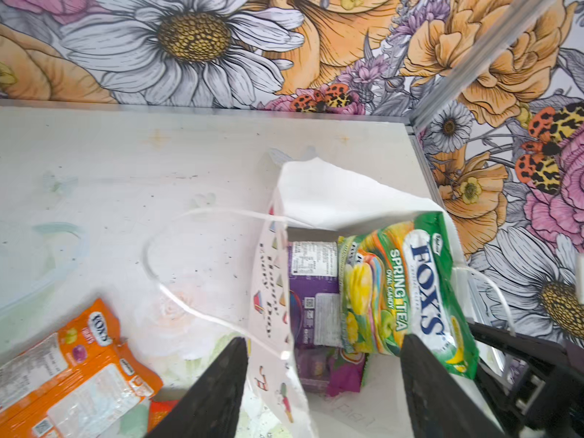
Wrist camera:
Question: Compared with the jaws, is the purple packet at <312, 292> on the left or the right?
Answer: Left

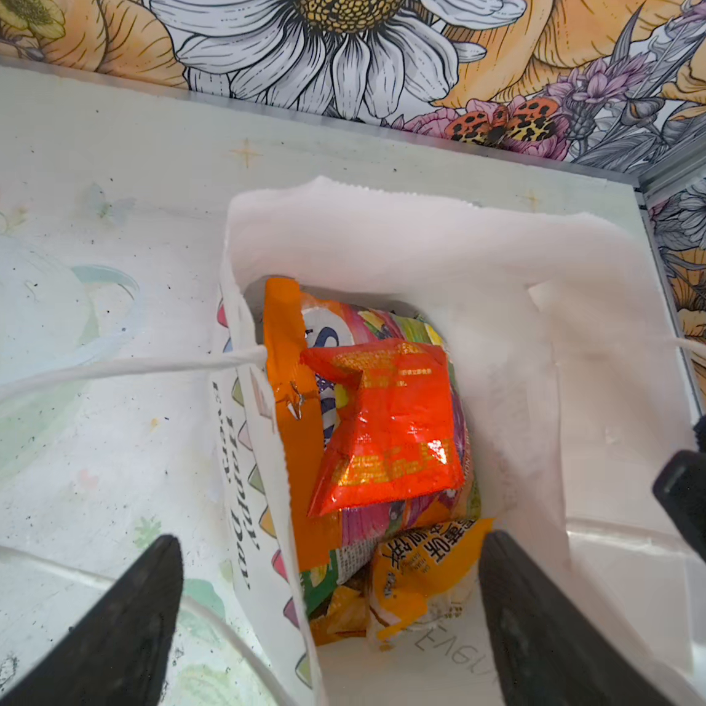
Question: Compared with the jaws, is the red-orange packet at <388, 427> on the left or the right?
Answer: Right

